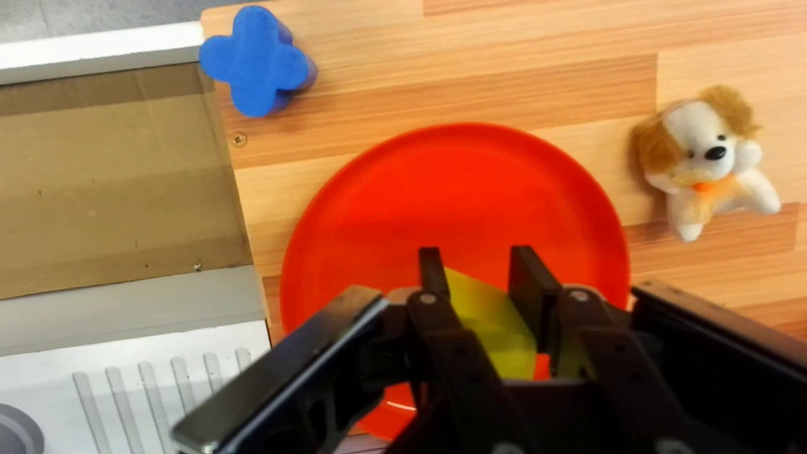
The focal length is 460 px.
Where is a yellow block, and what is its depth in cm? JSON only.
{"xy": [494, 328], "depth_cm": 14.6}
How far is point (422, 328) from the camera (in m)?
0.109
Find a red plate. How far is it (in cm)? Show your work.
Location: (454, 188)
Edges: (304, 212), (630, 276)
Span in pixels = √((630 - 304)² + (276 - 212)²) = 332 px
Actual span ≈ 17.2 cm
Distance = focal length · actual span / span in pixels = 460 · 17.2 / 332 = 23.8 cm
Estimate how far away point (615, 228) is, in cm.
23.8
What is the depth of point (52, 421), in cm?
27.7
